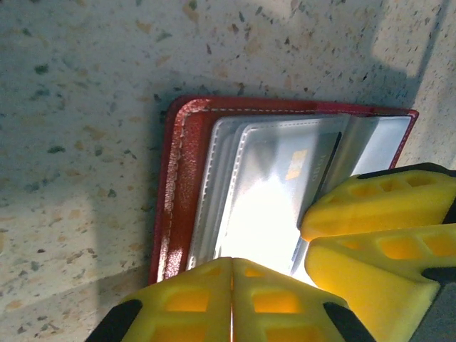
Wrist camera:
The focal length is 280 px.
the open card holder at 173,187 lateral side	left
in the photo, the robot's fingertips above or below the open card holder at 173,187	below
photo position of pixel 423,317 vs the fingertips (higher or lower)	lower
